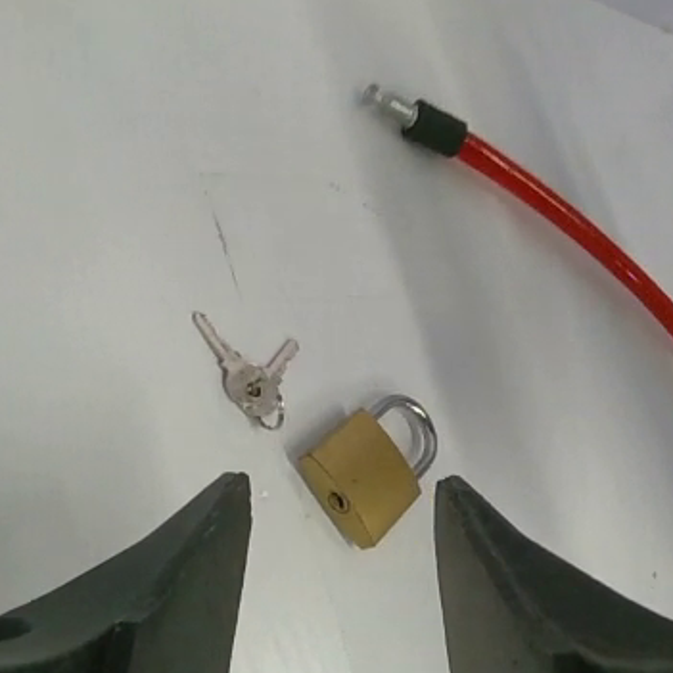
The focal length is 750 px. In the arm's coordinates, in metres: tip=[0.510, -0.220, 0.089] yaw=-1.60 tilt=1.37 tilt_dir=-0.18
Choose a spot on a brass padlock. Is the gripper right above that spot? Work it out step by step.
Brass padlock: at (363, 482)
Where the gripper would land: (168, 560)
Gap right in the image ≈ 0.058 m
Gap up in the image ≈ 0.032 m
Image right, in the arm's axes = (cos(yaw), sin(yaw)) = (cos(-1.60), sin(-1.60)) = (-0.029, -1.000)
Image up, in the arm's axes = (-sin(yaw), cos(yaw)) = (1.000, -0.029)
Move = gap right * image right + gap up * image up = 0.058 * (-0.029, -1.000) + 0.032 * (1.000, -0.029) = (0.030, -0.059) m
New position = tip + move = (0.510, -0.220) + (0.030, -0.059) = (0.540, -0.279) m
Distance to move = sqrt(0.030^2 + (-0.059)^2) = 0.066 m
Lined up (within 0.02 m)? 0.066 >= 0.02, so no
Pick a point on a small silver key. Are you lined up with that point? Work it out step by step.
Small silver key: at (252, 386)
Where the gripper would land: (168, 560)
Gap right in the image ≈ 0.020 m
Gap up in the image ≈ 0.058 m
Image right, in the arm's axes = (cos(yaw), sin(yaw)) = (cos(-1.60), sin(-1.60)) = (-0.029, -1.000)
Image up, in the arm's axes = (-sin(yaw), cos(yaw)) = (1.000, -0.029)
Move = gap right * image right + gap up * image up = 0.020 * (-0.029, -1.000) + 0.058 * (1.000, -0.029) = (0.057, -0.022) m
New position = tip + move = (0.510, -0.220) + (0.057, -0.022) = (0.567, -0.242) m
Distance to move = sqrt(0.057^2 + (-0.022)^2) = 0.061 m
Lined up (within 0.02 m)? 0.061 >= 0.02, so no
